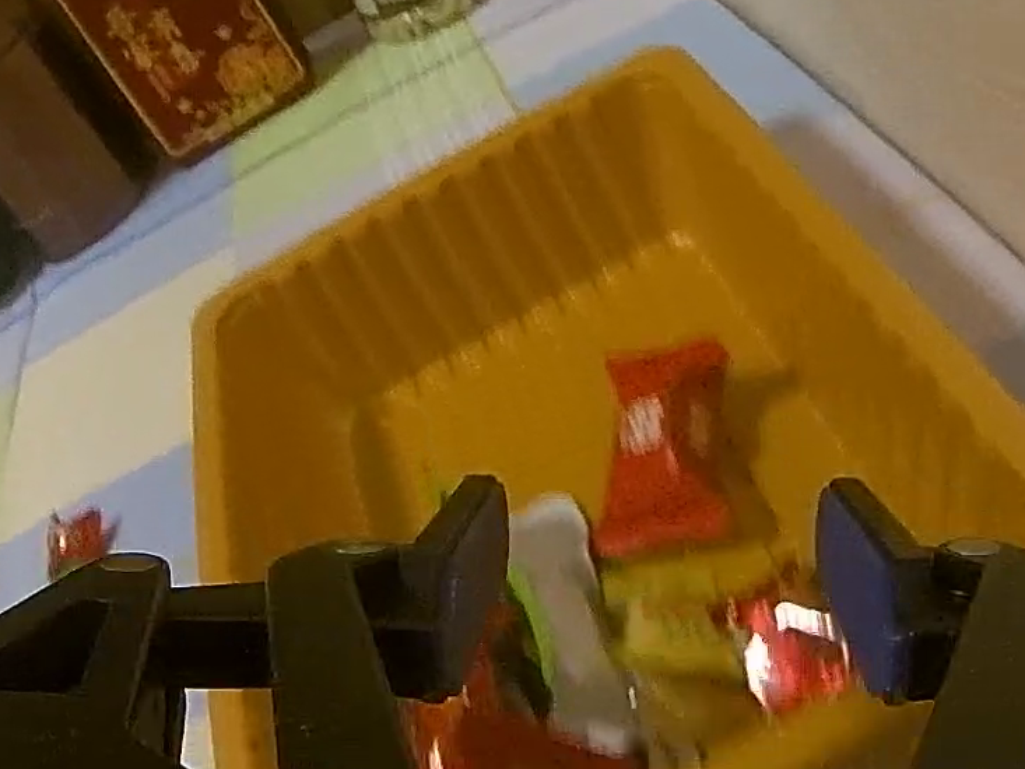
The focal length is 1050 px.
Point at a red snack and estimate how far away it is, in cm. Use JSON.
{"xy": [667, 497], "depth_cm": 29.3}
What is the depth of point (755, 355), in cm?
34.8
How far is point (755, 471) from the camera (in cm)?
31.5
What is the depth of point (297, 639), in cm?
7.6
